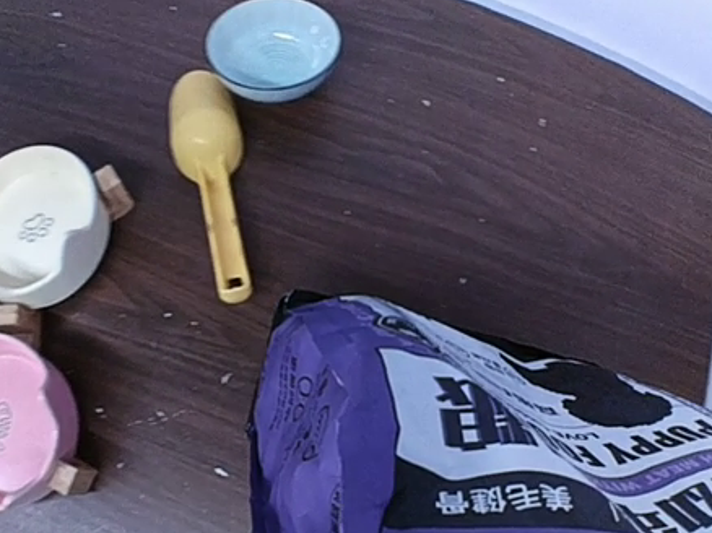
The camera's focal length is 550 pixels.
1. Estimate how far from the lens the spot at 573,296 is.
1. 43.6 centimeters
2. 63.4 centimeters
1. 43.6 centimeters
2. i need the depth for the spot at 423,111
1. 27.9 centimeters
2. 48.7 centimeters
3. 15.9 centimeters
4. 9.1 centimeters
2. 48.7 centimeters
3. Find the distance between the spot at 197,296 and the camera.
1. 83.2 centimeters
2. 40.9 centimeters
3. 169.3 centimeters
2. 40.9 centimeters
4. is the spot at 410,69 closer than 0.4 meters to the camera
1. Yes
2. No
2. No
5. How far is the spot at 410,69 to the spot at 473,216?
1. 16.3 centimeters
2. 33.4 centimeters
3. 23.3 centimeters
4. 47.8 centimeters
1. 16.3 centimeters
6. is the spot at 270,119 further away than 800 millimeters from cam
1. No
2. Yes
1. No
